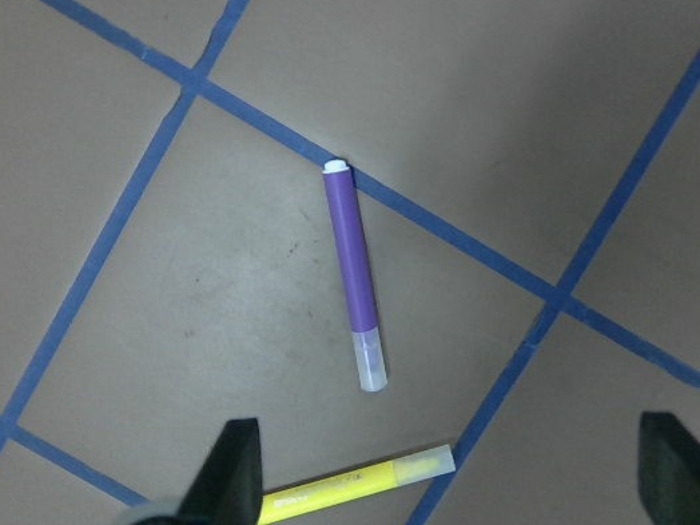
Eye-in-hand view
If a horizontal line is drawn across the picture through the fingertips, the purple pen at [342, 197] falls above it.
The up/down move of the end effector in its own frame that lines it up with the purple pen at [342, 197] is 4.2 cm up.
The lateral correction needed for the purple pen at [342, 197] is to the left.
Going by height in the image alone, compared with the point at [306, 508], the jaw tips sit higher.
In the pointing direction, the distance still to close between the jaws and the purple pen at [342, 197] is 19.0 cm.
